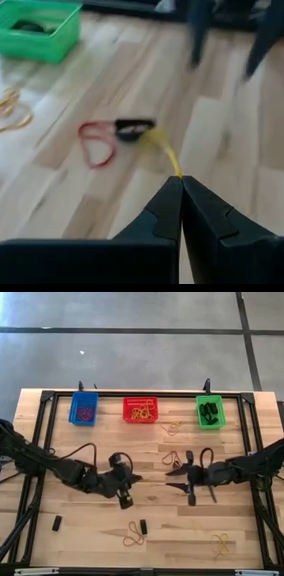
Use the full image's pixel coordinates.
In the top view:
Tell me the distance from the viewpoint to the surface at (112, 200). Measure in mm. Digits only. 279
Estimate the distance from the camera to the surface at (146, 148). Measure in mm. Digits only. 320
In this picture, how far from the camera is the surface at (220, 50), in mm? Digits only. 445
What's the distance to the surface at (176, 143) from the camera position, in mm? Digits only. 322
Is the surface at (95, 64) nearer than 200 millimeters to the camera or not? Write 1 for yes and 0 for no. 0
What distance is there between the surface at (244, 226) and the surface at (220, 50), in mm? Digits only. 440
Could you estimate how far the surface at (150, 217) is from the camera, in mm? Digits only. 68
